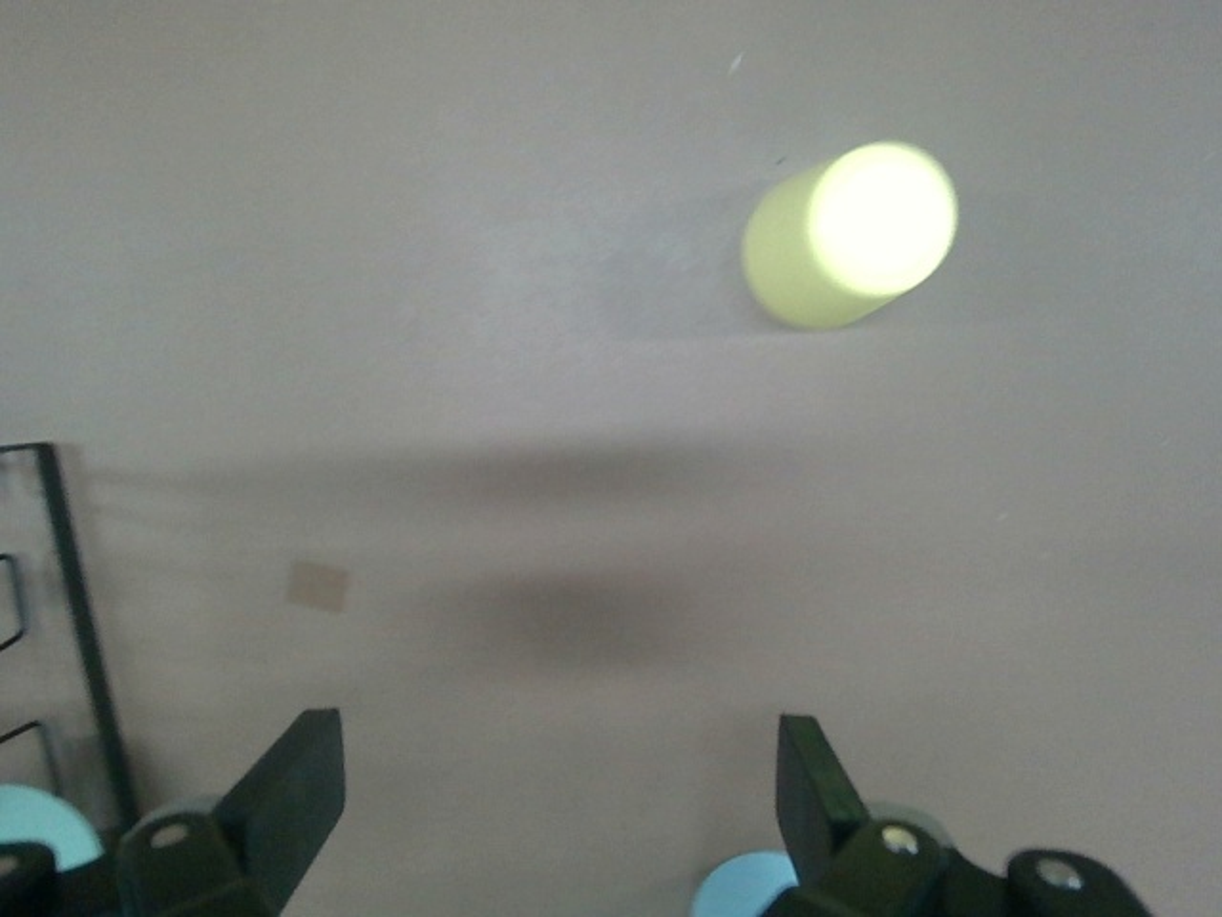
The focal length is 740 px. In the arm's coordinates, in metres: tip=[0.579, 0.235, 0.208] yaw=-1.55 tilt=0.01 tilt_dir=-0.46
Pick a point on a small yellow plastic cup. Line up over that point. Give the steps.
Small yellow plastic cup: pixel (860, 228)
Spot straight below the gripper: (588, 534)
Error right in the image ≈ 0.107 m
Error up in the image ≈ 0.133 m
Image right, in the arm's axes = (cos(yaw), sin(yaw)) = (cos(-1.55), sin(-1.55)) = (0.021, -1.000)
Image up, in the arm's axes = (-sin(yaw), cos(yaw)) = (1.000, 0.021)
Move = error right × image right + error up × image up = 0.107 × (0.021, -1.000) + 0.133 × (1.000, 0.021) = (0.135, -0.104) m
New position = tip + move = (0.579, 0.235) + (0.135, -0.104) = (0.714, 0.131) m
Distance to move = √(0.135² + (-0.104)²) = 0.170 m
Lined up before the move (within 0.02 m)? 0.170 ≥ 0.02, so no
